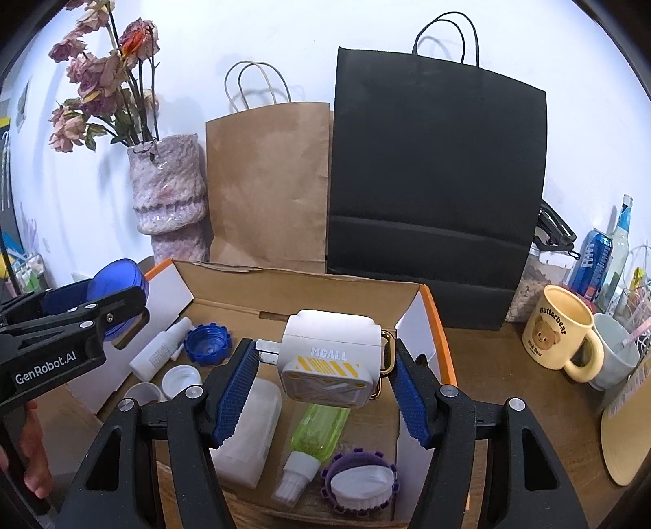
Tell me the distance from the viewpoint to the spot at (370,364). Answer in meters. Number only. 0.094
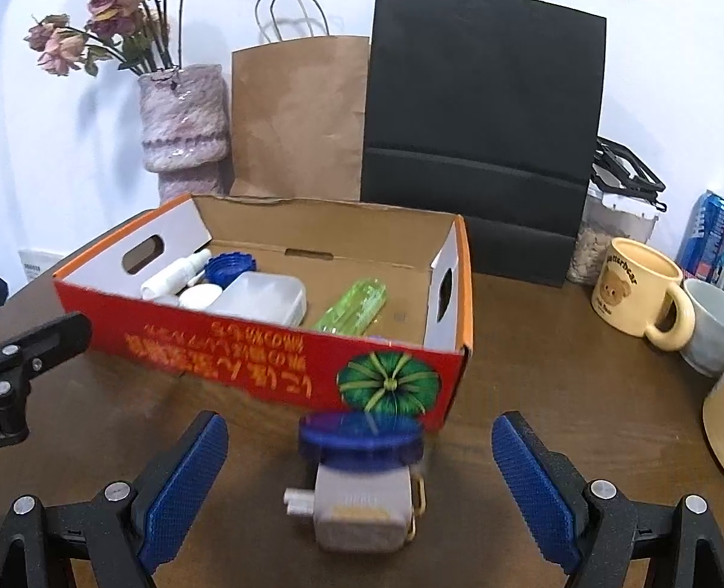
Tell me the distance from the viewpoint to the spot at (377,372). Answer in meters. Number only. 0.197
